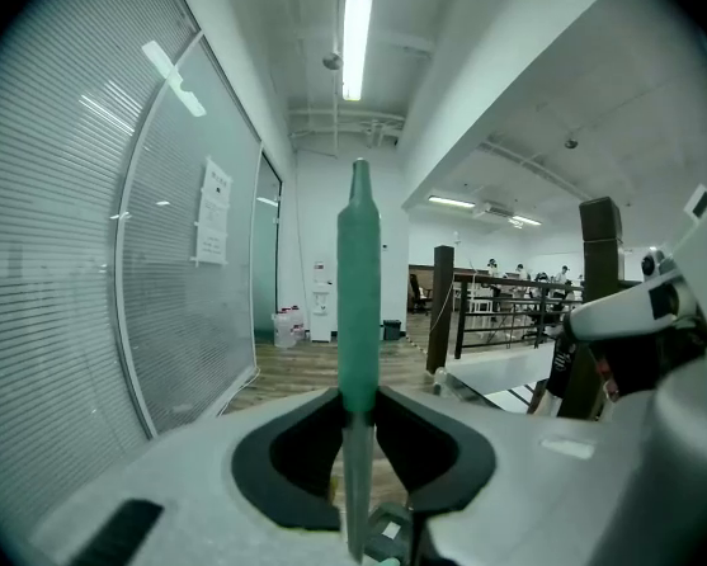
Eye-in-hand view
the surface at (302, 135) range from camera	2.59m
the surface at (241, 196) to the handle at (357, 306) dist	1.84m
farther from camera (the handle at (357, 306) vs the surface at (300, 201))	the surface at (300, 201)
depth to the surface at (239, 198)	1.42m
extra depth of the surface at (505, 263) over the surface at (241, 196)	3.60m
the surface at (470, 255) depth from viewpoint	5.03m
true distance the surface at (470, 255) to the surface at (505, 263)	1.37m
measured depth of the surface at (444, 204)	4.77m
